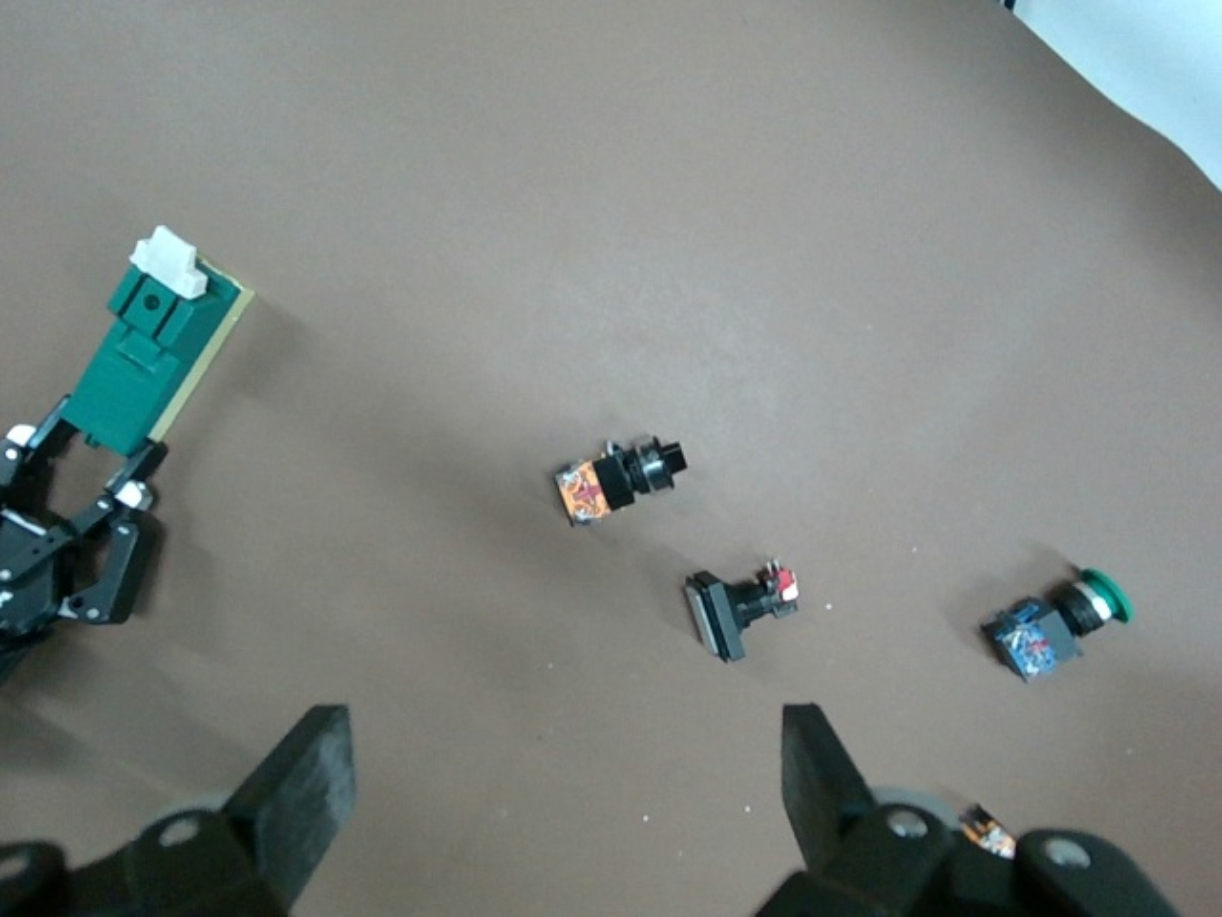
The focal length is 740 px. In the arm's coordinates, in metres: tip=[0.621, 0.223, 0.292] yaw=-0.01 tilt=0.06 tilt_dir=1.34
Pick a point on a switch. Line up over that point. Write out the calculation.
Switch: at (163, 344)
Going straight down, the gripper lands at: (588, 529)
Gap right in the picture ≈ -0.232 m
Gap up in the picture ≈ 0.113 m
Picture right, in the arm's axes = (cos(yaw), sin(yaw)) = (cos(-0.01), sin(-0.01)) = (1.000, -0.010)
Picture up, in the arm's axes = (-sin(yaw), cos(yaw)) = (0.010, 1.000)
Move = gap right × picture right + gap up × picture up = -0.232 × (1.000, -0.010) + 0.113 × (0.010, 1.000) = (-0.231, 0.115) m
Goal = tip + move = (0.621, 0.223) + (-0.231, 0.115) = (0.390, 0.338) m
Distance to move = √((-0.231)² + 0.115²) = 0.258 m
Lined up before the move (within 0.02 m)? 0.258 ≥ 0.02, so no
